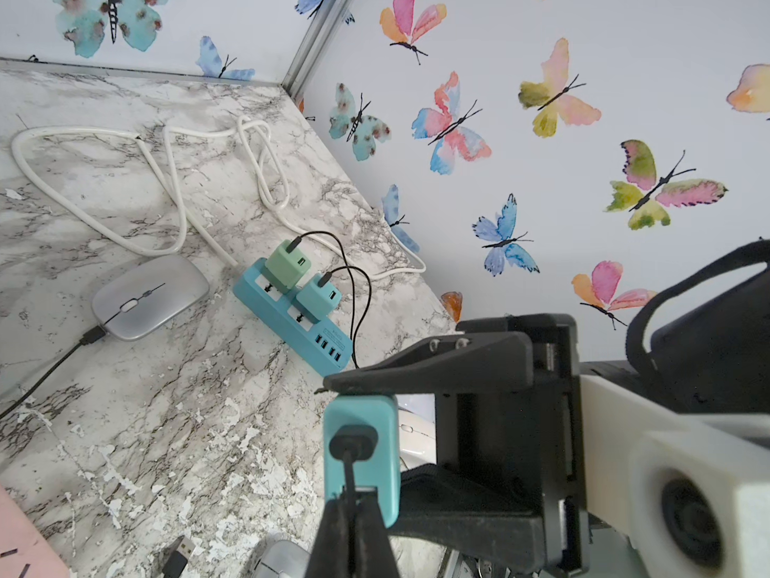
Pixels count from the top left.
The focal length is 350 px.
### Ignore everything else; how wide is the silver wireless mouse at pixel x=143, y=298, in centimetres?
Just about 5.8cm.

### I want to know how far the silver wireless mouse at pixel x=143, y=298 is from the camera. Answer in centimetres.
32.9cm.

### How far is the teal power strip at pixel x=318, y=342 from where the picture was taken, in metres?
It's about 0.425m away.

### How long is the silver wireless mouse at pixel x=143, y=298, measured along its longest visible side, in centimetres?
Looks like 10.3cm.

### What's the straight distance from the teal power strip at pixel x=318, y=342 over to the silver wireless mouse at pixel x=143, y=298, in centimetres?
Estimated: 18.9cm.

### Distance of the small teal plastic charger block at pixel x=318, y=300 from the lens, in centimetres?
That's 40.3cm.

